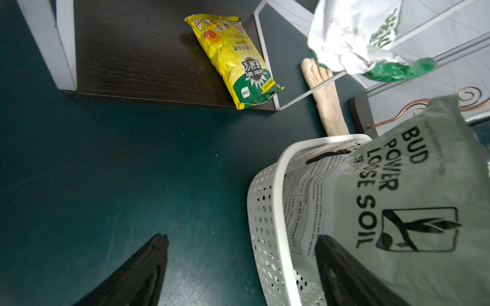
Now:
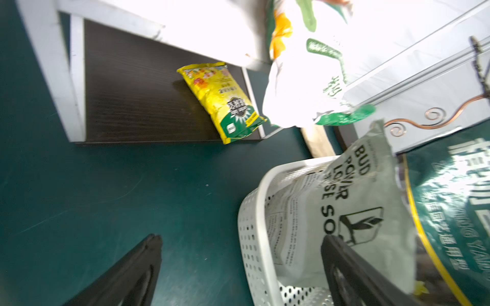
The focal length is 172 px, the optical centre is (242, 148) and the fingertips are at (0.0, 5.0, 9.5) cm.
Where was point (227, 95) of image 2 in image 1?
[241, 54]
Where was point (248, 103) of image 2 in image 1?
[264, 66]
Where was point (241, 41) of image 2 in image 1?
out of view
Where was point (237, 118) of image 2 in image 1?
[253, 82]
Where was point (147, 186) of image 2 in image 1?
[149, 150]
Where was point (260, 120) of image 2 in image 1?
[276, 87]
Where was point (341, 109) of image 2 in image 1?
[396, 59]
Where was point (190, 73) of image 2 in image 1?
[200, 24]
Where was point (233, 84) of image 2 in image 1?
[248, 42]
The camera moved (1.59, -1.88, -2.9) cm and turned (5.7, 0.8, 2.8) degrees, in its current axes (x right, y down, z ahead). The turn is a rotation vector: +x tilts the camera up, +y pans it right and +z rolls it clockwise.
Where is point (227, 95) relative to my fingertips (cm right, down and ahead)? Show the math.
In image 1: (241, 54)
Lens distortion: small, but non-square pixels can throw off triangulation
Estimated depth ≈ 28.2 cm
Right of the camera ≈ -2.5 cm
Down from the camera ≈ -8.1 cm
From the fingertips = (right, down, depth) - fingertips = (-2.5, -8.1, 28.2) - (0.0, 5.0, 9.5) = (-2.5, -13.1, 18.7) cm
Is that point where the fingertips would close? no
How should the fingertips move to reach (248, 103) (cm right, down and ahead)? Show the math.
In image 1: (264, 66)
Lens distortion: small, but non-square pixels can throw off triangulation
Estimated depth ≈ 31.4 cm
Right of the camera ≈ 1.1 cm
Down from the camera ≈ -7.8 cm
From the fingertips = (right, down, depth) - fingertips = (1.1, -7.8, 31.4) - (0.0, 5.0, 9.5) = (1.1, -12.8, 21.9) cm
Is that point where the fingertips would close? no
